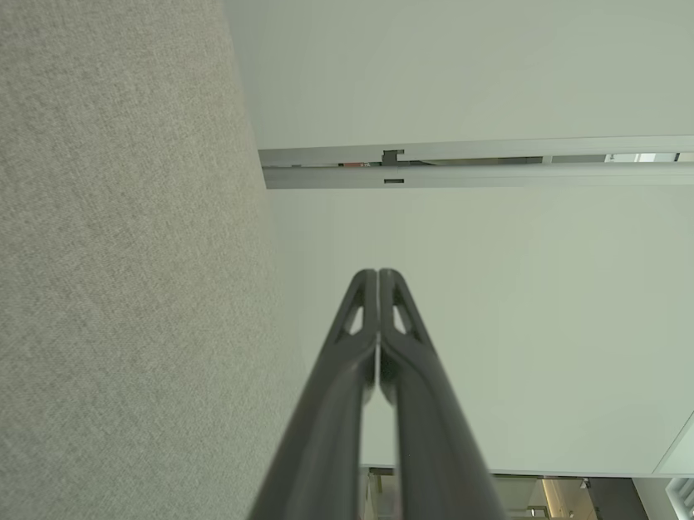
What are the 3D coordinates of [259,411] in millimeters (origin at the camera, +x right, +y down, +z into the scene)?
(-77, 135, 362)

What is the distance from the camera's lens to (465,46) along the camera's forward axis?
1.866ft

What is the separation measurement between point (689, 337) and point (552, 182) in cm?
52.7

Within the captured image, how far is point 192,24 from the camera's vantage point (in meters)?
0.266

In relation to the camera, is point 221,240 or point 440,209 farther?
point 440,209

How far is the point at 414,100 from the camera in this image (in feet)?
2.025

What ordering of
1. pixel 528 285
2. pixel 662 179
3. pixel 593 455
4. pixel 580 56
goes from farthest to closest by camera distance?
pixel 593 455
pixel 528 285
pixel 662 179
pixel 580 56

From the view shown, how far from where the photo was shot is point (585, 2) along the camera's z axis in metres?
0.526

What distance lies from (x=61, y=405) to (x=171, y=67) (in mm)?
190

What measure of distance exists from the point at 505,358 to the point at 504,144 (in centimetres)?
50.0

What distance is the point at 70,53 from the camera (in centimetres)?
17.1

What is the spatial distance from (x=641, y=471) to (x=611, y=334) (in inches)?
22.95

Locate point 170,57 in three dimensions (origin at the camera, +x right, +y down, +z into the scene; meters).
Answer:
(-0.104, -0.121, 0.242)

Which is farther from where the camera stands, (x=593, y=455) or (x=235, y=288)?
(x=593, y=455)

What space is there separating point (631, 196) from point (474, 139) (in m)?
0.302

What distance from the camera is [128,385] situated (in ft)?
0.667

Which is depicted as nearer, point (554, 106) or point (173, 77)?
point (173, 77)

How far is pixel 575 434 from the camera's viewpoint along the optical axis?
1042mm

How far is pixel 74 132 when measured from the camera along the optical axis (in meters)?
0.173

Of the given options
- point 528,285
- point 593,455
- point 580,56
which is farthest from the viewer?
point 593,455

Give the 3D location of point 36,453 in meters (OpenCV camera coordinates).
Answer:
(-0.119, 0.075, 0.155)

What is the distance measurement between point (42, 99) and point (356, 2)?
0.510 m

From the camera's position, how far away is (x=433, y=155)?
2.181 ft
